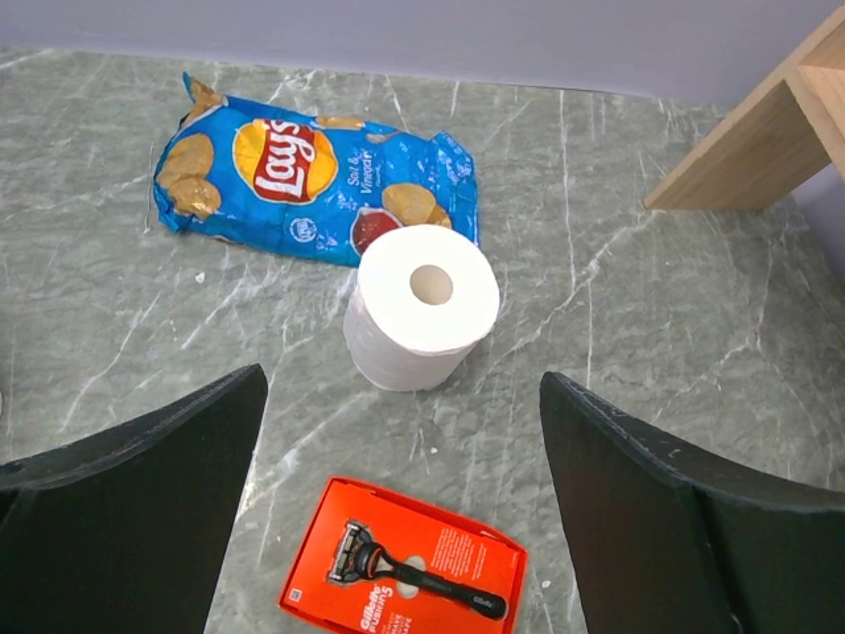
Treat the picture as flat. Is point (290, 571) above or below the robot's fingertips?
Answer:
Below.
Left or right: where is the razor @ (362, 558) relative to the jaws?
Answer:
Left.
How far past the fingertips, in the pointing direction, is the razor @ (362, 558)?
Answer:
Approx. 0.026m.
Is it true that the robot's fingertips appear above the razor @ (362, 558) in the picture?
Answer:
Yes.
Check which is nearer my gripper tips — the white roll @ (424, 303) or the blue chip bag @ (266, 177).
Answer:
The white roll.
